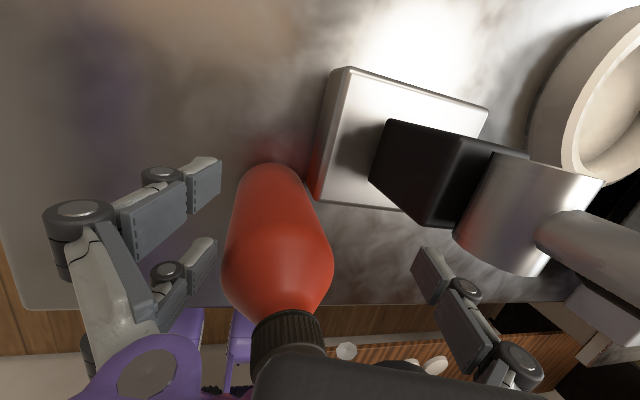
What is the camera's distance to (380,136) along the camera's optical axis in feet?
0.808

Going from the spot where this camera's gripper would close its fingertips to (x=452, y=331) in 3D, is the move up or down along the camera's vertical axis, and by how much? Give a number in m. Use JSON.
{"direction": "down", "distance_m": 0.037}

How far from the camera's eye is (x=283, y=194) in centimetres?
20.5

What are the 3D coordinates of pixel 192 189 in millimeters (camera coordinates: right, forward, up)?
(-58, 108, 5)

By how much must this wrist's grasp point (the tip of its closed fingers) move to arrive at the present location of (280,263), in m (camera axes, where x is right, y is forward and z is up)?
(-0.024, -0.008, -0.014)

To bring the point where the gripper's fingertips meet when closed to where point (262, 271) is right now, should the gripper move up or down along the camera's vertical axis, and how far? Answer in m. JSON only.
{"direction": "down", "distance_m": 0.019}

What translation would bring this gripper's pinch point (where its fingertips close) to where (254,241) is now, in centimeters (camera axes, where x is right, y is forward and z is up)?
(-4.1, -0.1, -0.2)

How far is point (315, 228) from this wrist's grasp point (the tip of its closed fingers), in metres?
0.022

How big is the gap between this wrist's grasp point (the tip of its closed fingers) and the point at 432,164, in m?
0.098

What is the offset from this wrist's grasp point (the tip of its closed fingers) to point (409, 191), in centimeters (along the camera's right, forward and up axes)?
(7.3, 4.0, 3.1)

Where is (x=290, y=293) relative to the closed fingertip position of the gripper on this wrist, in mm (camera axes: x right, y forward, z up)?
(-17, -15, -30)

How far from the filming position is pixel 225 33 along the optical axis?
230 mm

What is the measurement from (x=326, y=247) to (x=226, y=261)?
68mm

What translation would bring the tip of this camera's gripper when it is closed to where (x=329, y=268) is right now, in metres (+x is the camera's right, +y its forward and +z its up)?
(0.007, 0.016, -0.024)

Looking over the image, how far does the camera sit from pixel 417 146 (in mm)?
190

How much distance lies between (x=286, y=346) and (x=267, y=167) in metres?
0.197

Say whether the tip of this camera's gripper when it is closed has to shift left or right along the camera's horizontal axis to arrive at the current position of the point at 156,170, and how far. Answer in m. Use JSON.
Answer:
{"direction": "left", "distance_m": 0.069}

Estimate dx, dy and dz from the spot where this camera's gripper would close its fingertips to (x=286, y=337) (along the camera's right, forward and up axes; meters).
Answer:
(-0.015, -0.041, -0.040)

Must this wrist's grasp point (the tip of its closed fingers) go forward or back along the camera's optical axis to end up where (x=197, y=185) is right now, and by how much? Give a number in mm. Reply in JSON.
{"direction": "back", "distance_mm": 41}

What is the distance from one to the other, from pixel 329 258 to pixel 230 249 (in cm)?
6.8
